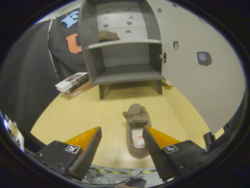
[INFO] distance between the grey shoe cabinet @ (121, 52) and pixel (184, 87) (centimetres): 51
[INFO] Distance (pixel (137, 40), pixel (139, 149)) (centimetres): 45
[INFO] viewer distance to the grey shoe cabinet @ (121, 52) (centimetres): 55
